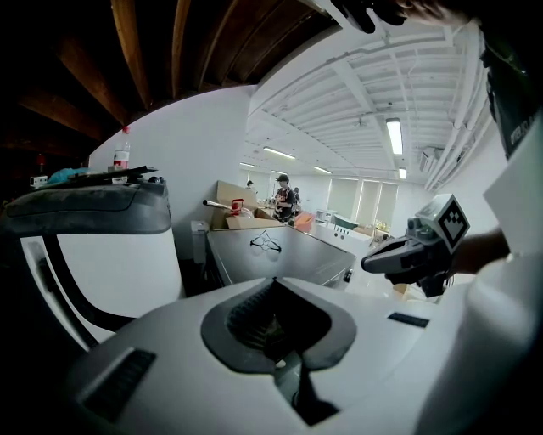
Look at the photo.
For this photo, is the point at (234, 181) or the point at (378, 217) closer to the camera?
The point at (234, 181).
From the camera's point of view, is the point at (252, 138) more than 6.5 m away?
No.
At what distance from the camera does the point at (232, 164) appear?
1.59 m.
